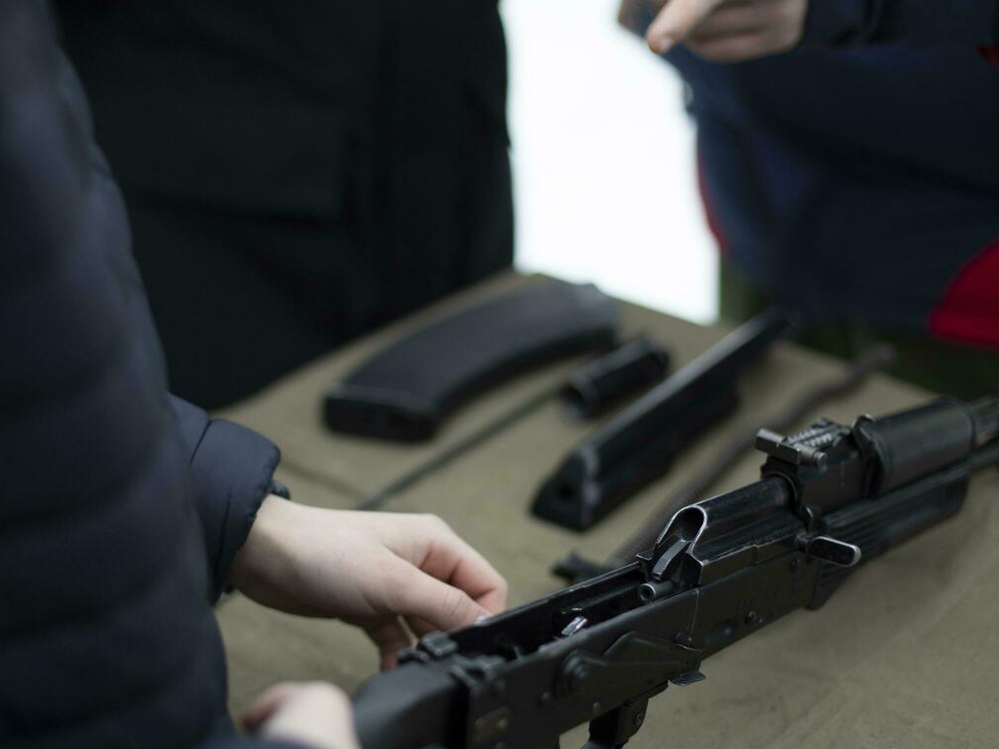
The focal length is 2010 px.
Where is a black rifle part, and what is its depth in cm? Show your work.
Pixel: (727, 462)
Edges: (567, 580), (891, 346)
Span in pixels = sqrt((891 - 567)**2 + (580 - 346)**2) = 400 px
Real span ~ 25.0 cm
Depth = focal length * real span / span in pixels = 2010 * 25.0 / 400 = 125.6 cm
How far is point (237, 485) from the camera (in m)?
0.967
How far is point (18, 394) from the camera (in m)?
0.690
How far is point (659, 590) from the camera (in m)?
0.933
